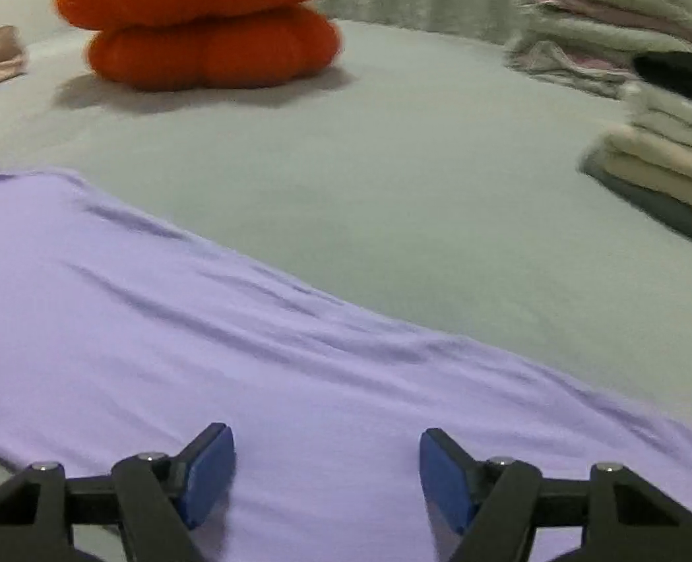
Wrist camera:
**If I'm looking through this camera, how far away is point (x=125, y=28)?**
about 0.529 m

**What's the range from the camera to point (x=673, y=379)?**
about 0.206 m

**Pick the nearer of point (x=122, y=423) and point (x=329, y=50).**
point (x=122, y=423)

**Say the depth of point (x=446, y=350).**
about 0.201 m

